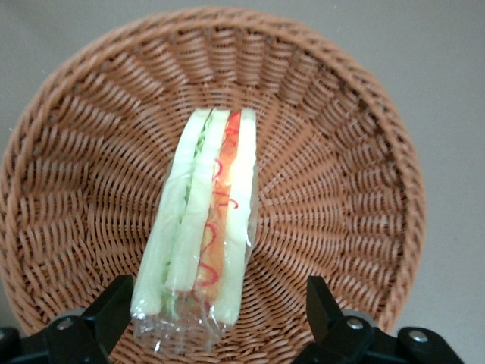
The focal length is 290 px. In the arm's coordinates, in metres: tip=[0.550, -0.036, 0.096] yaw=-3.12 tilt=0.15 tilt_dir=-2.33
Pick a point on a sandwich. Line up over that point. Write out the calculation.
Sandwich: at (204, 228)
Going straight down, the gripper lands at: (222, 280)
Offset right in the picture ≈ -0.008 m
Offset up in the picture ≈ 0.032 m
Picture right, in the arm's axes = (cos(yaw), sin(yaw)) = (cos(-3.12), sin(-3.12)) = (-1.000, -0.022)
Picture up, in the arm's axes = (-sin(yaw), cos(yaw)) = (0.022, -1.000)
Move = offset right · picture right + offset up · picture up = -0.008 · (-1.000, -0.022) + 0.032 · (0.022, -1.000) = (0.009, -0.032) m
Goal = tip + move = (0.550, -0.036) + (0.009, -0.032) = (0.559, -0.068) m
Length of the move = √(0.009² + (-0.032)²) = 0.033 m
Already lined up (within 0.02 m)? 0.033 ≥ 0.02, so no
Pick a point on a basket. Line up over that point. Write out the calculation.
Basket: at (341, 189)
Going straight down, the gripper lands at: (222, 280)
Offset right in the picture ≈ 0.105 m
Offset up in the picture ≈ 0.043 m
Picture right, in the arm's axes = (cos(yaw), sin(yaw)) = (cos(-3.12), sin(-3.12)) = (-1.000, -0.022)
Picture up, in the arm's axes = (-sin(yaw), cos(yaw)) = (0.022, -1.000)
Move = offset right · picture right + offset up · picture up = 0.105 · (-1.000, -0.022) + 0.043 · (0.022, -1.000) = (-0.104, -0.045) m
Goal = tip + move = (0.550, -0.036) + (-0.104, -0.045) = (0.446, -0.081) m
Length of the move = √((-0.104)² + (-0.045)²) = 0.113 m
Already lined up (within 0.02 m)? 0.113 ≥ 0.02, so no
